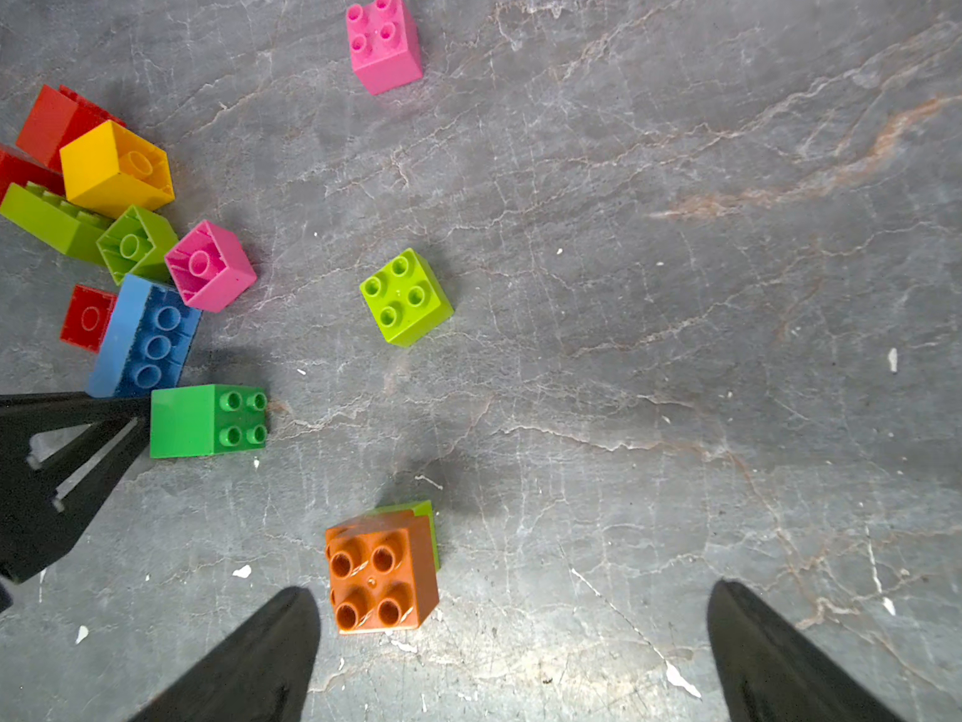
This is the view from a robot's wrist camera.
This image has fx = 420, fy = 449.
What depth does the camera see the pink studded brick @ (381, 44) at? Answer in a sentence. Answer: Along the camera's viewing axis, the pink studded brick @ (381, 44) is 215 millimeters out.
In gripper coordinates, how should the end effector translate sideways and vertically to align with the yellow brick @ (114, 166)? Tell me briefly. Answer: It's 221 millimeters left and 76 millimeters up.
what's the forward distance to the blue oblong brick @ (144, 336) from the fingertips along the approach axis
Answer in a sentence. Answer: For the fingertips to be even with the blue oblong brick @ (144, 336), the arm must advance 139 millimeters.
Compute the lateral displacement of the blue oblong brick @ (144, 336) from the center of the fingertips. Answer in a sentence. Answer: The horizontal offset in the image from the tool tip to the blue oblong brick @ (144, 336) is 194 millimeters left.
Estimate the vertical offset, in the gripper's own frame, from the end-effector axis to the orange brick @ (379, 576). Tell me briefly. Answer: It's 41 millimeters down.
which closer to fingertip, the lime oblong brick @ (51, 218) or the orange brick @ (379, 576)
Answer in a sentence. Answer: For the lime oblong brick @ (51, 218) versus the orange brick @ (379, 576), the item nearer the tool tip is the orange brick.
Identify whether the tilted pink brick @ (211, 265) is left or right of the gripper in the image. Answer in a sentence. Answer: With respect to the fingers, the tilted pink brick @ (211, 265) is located on the left.
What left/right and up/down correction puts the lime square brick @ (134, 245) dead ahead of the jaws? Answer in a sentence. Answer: To aim the arm at the lime square brick @ (134, 245), jog it 220 millimeters left and 37 millimeters up.
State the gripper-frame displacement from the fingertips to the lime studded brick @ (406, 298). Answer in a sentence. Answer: To touch the lime studded brick @ (406, 298), the robot must shift its gripper 52 millimeters left, 26 millimeters up and 128 millimeters forward.
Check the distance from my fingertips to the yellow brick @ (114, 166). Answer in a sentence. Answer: Measured from the fingertips, the yellow brick @ (114, 166) is 300 millimeters away.
